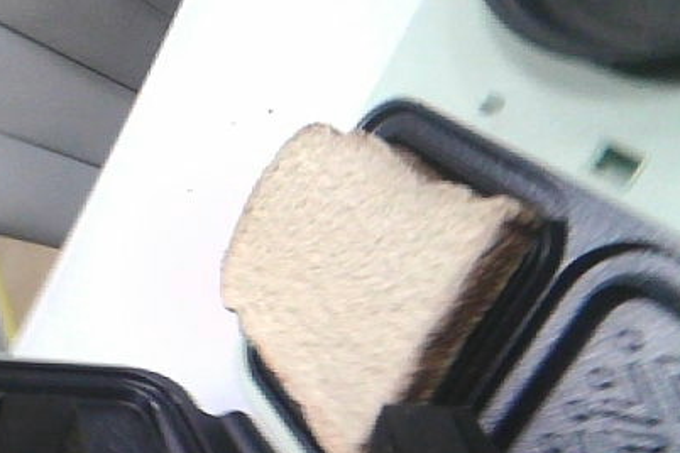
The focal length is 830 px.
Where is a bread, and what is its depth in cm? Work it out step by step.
Pixel: (366, 264)
Opposite edges: (280, 383), (427, 165)
Apparent span = √((427 − 280)² + (383 − 165)²) = 263 px
True span ≈ 10.1 cm
Distance = focal length × true span ÷ apparent span = 830 × 10.1 ÷ 263 = 31.9 cm
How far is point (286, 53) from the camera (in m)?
0.531
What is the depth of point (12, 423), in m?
0.107
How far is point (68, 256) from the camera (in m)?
0.721
